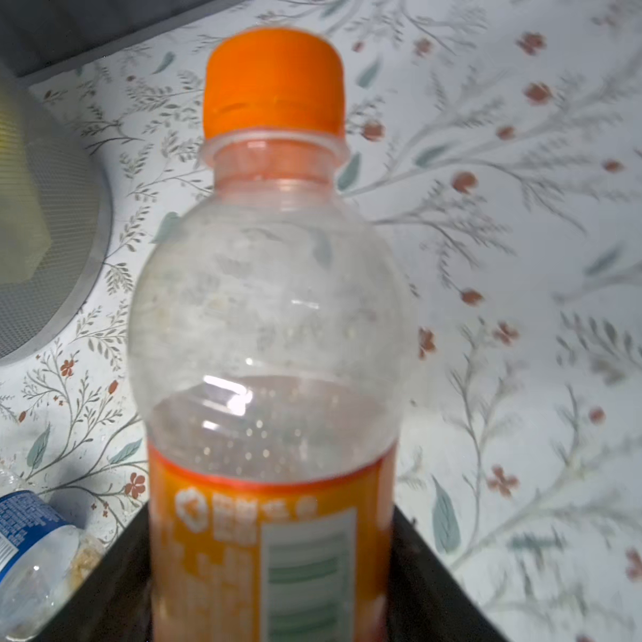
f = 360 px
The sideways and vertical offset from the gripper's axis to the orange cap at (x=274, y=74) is 0 cm to the left and 10 cm up.
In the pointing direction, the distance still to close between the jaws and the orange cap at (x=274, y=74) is 2 cm.
